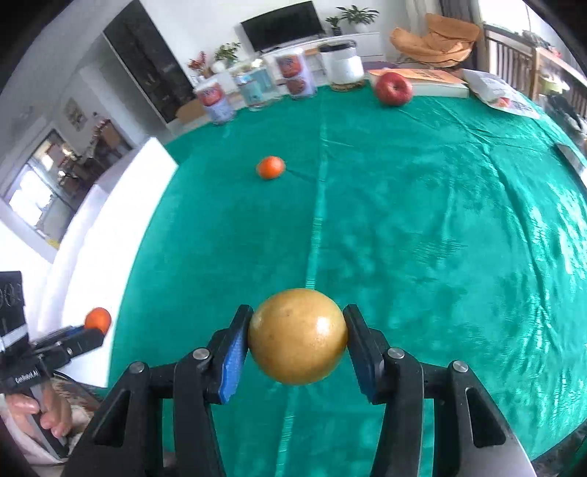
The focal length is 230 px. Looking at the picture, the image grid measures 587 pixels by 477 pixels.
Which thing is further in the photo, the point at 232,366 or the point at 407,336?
the point at 407,336

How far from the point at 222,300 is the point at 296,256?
0.301 feet

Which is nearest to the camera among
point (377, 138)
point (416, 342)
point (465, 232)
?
point (416, 342)

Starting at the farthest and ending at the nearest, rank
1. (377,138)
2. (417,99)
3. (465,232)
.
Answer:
(417,99), (377,138), (465,232)

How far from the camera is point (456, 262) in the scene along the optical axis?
168 millimetres

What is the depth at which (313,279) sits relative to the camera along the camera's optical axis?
20.6 centimetres

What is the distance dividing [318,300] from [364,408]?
0.366 ft

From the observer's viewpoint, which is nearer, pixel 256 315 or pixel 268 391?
pixel 256 315

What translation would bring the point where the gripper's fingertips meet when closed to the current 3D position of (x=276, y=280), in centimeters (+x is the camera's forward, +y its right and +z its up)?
(8.9, -2.1, 0.9)

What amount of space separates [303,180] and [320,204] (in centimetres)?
5.1

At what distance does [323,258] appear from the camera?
0.704 ft

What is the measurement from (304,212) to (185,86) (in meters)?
3.337

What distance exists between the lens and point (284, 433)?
0.463 feet

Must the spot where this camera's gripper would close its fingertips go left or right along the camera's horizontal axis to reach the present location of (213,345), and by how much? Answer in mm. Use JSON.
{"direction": "left", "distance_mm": 36}

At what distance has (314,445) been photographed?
5.10 inches

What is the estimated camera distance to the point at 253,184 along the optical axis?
0.309m

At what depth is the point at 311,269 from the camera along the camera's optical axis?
212 millimetres

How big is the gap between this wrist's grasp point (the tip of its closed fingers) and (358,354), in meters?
0.052

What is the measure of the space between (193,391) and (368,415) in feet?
0.461

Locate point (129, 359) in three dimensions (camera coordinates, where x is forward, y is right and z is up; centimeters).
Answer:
(22.4, -23.4, -15.0)

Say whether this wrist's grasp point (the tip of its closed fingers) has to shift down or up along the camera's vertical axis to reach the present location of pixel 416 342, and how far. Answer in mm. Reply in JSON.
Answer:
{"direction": "down", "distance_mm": 35}

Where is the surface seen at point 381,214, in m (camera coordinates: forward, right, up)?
(0.219, 0.086, 0.038)

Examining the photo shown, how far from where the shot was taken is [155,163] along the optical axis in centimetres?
39.1

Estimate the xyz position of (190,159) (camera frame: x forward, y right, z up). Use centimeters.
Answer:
(44.2, -24.1, 21.1)

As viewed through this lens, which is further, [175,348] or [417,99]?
[417,99]

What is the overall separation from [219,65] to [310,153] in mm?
2955

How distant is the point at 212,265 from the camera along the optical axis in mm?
255
